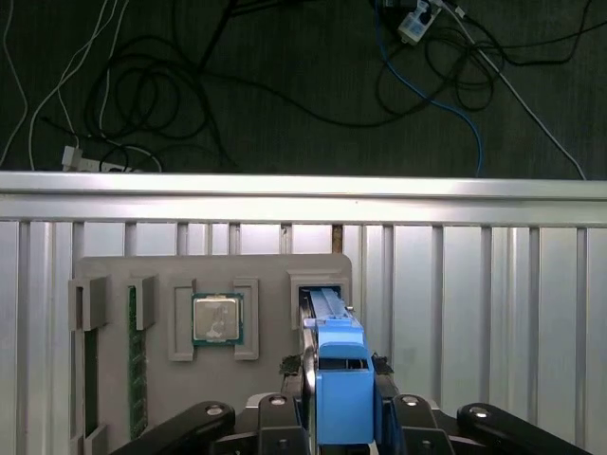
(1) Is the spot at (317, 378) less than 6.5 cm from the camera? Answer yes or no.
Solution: No
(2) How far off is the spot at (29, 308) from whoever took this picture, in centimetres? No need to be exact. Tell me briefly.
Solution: Around 28 cm.
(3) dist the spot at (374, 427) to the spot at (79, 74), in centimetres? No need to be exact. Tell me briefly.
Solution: 133 cm
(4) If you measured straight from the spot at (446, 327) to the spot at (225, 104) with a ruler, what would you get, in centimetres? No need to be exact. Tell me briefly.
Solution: It's about 101 cm.
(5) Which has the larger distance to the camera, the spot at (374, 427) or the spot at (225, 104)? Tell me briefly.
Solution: I'd go with the spot at (225, 104).
